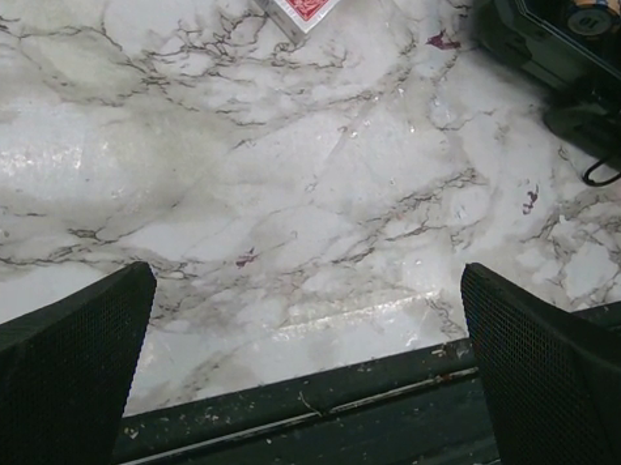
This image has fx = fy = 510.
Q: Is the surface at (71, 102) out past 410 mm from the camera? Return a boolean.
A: False
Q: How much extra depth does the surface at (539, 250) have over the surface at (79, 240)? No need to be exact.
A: ~105 mm.
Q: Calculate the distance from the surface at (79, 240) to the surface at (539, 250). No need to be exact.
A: ~314 mm.
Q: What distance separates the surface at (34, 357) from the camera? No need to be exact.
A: ~93 mm.
